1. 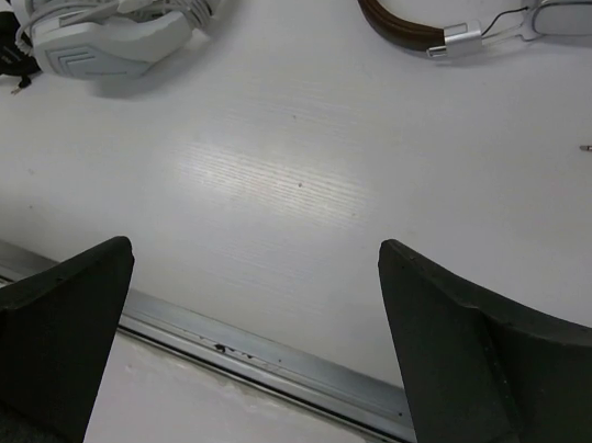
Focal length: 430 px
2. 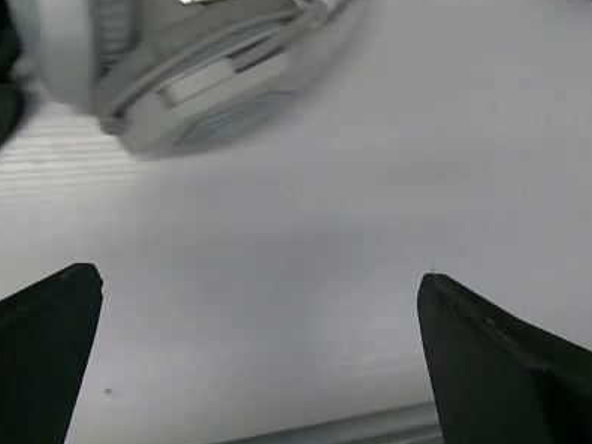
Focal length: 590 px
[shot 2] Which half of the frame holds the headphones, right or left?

left

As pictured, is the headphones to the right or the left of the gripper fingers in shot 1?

left

